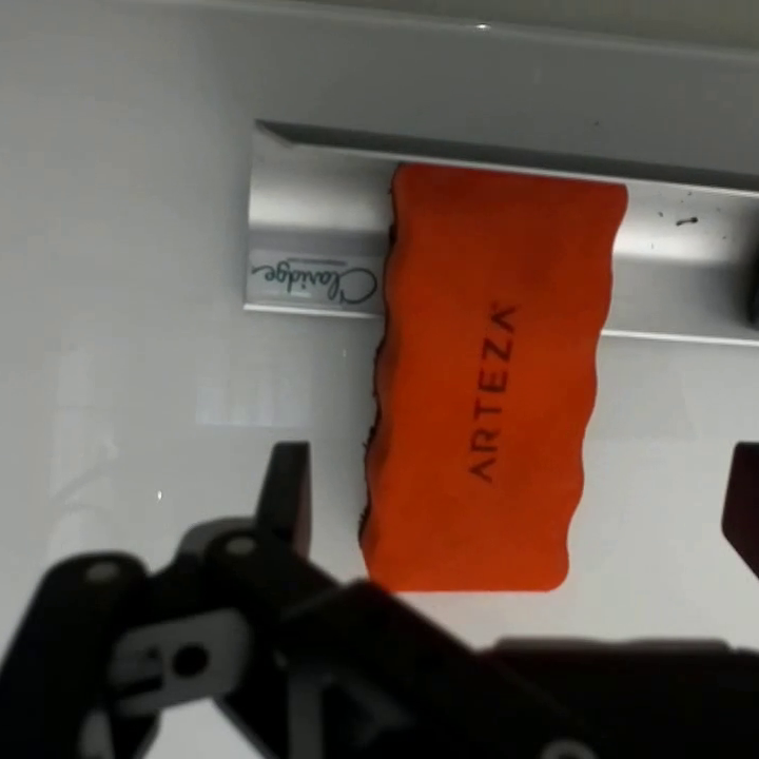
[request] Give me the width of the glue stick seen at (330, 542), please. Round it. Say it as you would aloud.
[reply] no glue stick visible
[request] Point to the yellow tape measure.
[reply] not in this picture
[request] Find the orange eraser and give the pixel.
[reply] (486, 381)
